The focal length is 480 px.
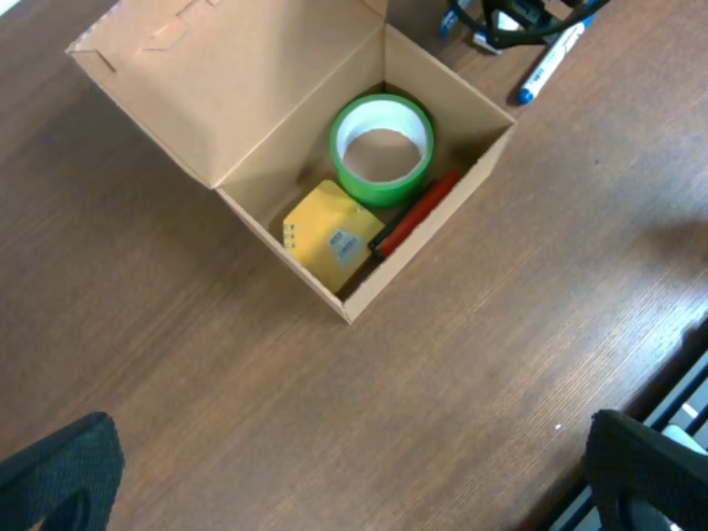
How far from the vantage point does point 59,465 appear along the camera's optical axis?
76 mm

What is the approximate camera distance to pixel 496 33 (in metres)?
0.41

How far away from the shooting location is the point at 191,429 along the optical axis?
417mm

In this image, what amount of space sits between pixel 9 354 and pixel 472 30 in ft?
1.79

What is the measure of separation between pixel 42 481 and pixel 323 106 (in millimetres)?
366

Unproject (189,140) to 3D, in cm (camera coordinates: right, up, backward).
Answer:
(-12.5, 9.5, -36.5)

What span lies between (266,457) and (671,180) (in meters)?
0.44

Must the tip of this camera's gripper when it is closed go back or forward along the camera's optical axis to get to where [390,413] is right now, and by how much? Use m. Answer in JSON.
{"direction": "forward", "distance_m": 0.314}

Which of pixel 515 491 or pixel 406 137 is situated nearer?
pixel 515 491

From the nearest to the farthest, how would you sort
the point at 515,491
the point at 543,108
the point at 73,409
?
the point at 515,491, the point at 73,409, the point at 543,108

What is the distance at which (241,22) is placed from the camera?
387 mm

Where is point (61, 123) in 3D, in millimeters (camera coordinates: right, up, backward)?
(-303, 147, -495)

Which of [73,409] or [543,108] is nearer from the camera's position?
[73,409]

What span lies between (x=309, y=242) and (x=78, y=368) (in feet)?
0.79

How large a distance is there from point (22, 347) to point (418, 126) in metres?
0.42

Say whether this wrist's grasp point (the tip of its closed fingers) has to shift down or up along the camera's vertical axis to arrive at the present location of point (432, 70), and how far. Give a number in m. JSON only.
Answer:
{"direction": "up", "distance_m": 0.187}

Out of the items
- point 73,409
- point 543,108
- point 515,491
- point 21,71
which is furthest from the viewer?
point 21,71

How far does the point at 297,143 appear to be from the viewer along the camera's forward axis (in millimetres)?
406

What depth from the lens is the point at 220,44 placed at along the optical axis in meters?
0.38

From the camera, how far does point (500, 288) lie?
0.43m

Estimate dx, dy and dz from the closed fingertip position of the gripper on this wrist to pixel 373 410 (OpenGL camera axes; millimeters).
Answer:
(17, -91, -315)

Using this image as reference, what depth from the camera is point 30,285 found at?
0.46 metres

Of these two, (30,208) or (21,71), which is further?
(21,71)

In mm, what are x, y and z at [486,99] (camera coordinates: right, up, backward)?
(99, 124, -357)

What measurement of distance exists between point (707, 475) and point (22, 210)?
565 mm

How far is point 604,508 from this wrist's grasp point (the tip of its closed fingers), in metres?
0.05

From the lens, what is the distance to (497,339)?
417 mm
